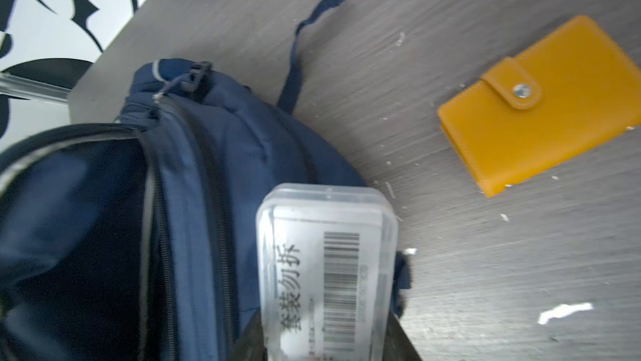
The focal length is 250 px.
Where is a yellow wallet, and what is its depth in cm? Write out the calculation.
Location: (558, 98)
Edge pixels: (518, 54), (575, 154)
Apparent span = √((575 - 518)² + (154 - 54)²) = 115 px
True span ≈ 7.5 cm
Distance from the camera = focal length × true span / apparent span = 250 × 7.5 / 115 = 16.3 cm
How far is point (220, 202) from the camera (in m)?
0.169
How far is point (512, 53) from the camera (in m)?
0.196
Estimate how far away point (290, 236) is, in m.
0.074
